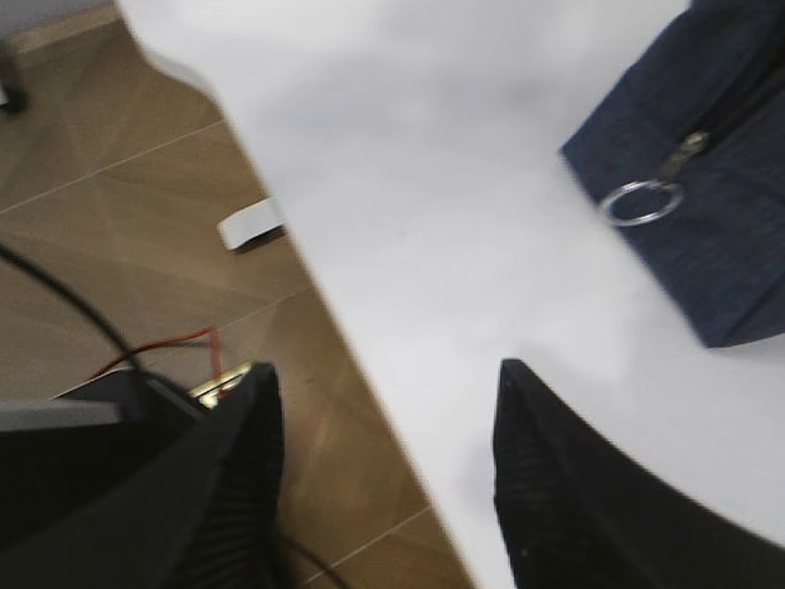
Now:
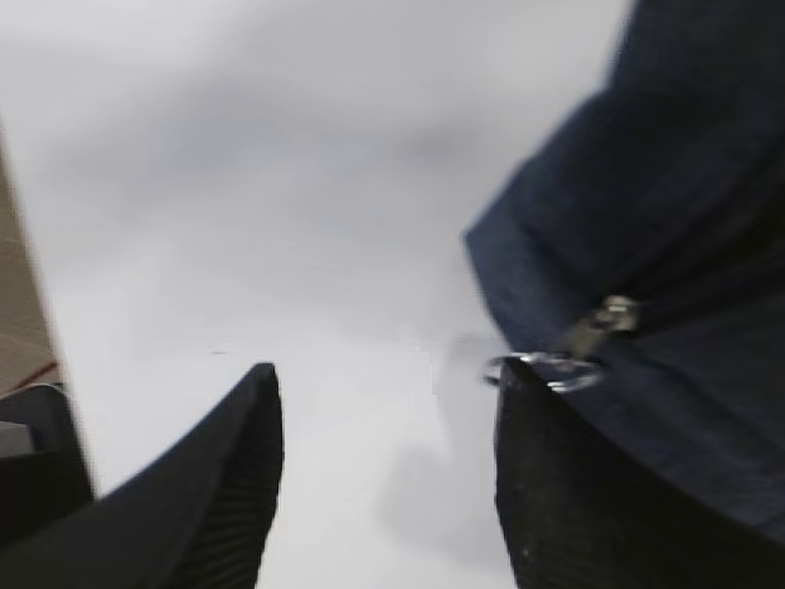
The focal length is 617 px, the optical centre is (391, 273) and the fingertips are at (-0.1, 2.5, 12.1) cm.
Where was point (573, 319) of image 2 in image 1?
[664, 158]
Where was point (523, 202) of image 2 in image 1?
[633, 87]
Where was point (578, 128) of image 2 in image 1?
[672, 33]
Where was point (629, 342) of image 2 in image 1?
[701, 158]
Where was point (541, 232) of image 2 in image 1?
[647, 104]
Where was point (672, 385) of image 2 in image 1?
[729, 181]
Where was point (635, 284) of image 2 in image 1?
[706, 120]
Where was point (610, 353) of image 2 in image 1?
[688, 172]
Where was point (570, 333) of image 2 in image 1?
[663, 165]
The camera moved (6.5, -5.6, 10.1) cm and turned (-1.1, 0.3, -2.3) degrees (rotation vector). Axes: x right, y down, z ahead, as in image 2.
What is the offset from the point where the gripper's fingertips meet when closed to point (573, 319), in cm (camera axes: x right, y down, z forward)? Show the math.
In image 1: (664, 158)
Lens distortion: small
Corrected for the turn = (664, 158) rotated by (1.1, -0.3, 2.3) degrees = (666, 157)
Parallax in y = 157 − 319 = -162 px
Pixels from centre = 157 − 273 = -116 px
Depth = (focal length × move down − pixels from centre × move ahead) / parallax = (617 × (-5.6) − (-116) × 10.1) / (-162) = (-3455.2 − (-1171.6)) / (-162) = -2283.6 / (-162) = 14.1 cm
Right of the camera = (x − centre x) × depth / focal length = (573 − 391) × 14.1 / 617 = 4.2 cm
Down from the camera = (y − centre y) × depth / focal length = (319 − 273) × 14.1 / 617 = 1.1 cm
Offset = (right, down, depth) − fingertips = (4.2, 1.1, 14.1) − (-0.1, 2.5, 12.1) = (4.3, -1.4, 2.0) cm
Between the fingers? no
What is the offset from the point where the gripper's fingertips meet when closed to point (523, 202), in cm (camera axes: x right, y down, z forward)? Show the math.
In image 1: (633, 87)
Lens distortion: small
Corrected for the turn = (633, 87) rotated by (1.1, -0.3, 2.3) degrees = (638, 84)
Parallax in y = 84 − 202 = -118 px
Pixels from centre = 84 − 273 = -189 px
Depth = (focal length × move down − pixels from centre × move ahead) / parallax = (617 × (-5.6) − (-189) × 10.1) / (-118) = (-3455.2 − (-1908.9)) / (-118) = -1546.3 / (-118) = 13.1 cm
Right of the camera = (x − centre x) × depth / focal length = (523 − 391) × 13.1 / 617 = 2.8 cm
Down from the camera = (y − centre y) × depth / focal length = (202 − 273) × 13.1 / 617 = -1.5 cm
Offset = (right, down, depth) − fingertips = (2.8, -1.5, 13.1) − (-0.1, 2.5, 12.1) = (2.9, -4.0, 1.0) cm
Between the fingers? no
